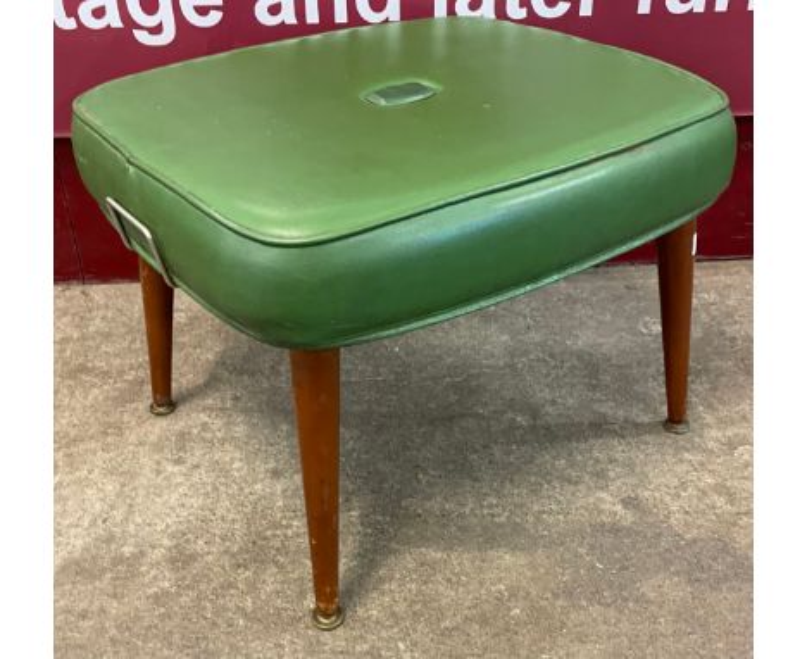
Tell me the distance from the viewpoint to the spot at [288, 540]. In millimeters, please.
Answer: Approximately 1254 mm.
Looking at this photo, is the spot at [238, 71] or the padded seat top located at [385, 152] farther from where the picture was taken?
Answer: The spot at [238, 71], it's more distant.
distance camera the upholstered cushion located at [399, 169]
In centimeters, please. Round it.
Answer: I'd say 104 cm.
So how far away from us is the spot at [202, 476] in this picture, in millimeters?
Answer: About 1332 mm.
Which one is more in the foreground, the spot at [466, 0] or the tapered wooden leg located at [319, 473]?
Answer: The tapered wooden leg located at [319, 473] is the nearer one.
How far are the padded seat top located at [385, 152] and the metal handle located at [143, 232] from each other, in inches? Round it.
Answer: Approximately 8 in.
